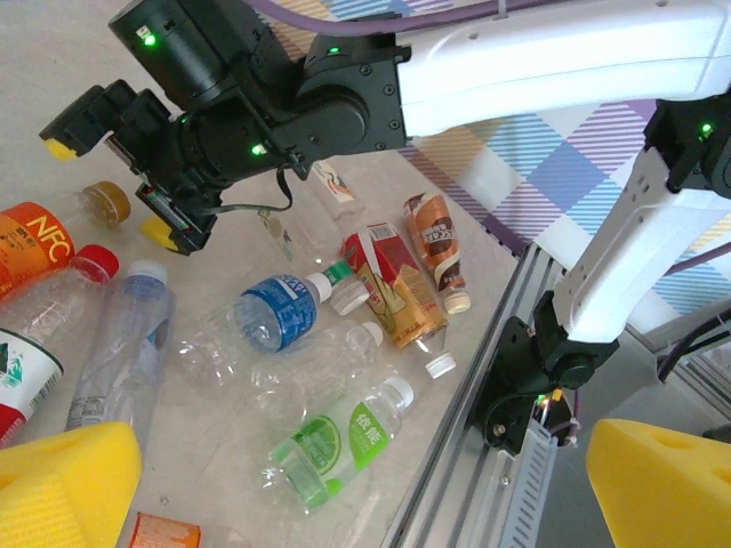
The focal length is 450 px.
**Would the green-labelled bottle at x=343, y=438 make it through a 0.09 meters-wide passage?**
Yes

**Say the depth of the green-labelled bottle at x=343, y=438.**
35.9 centimeters

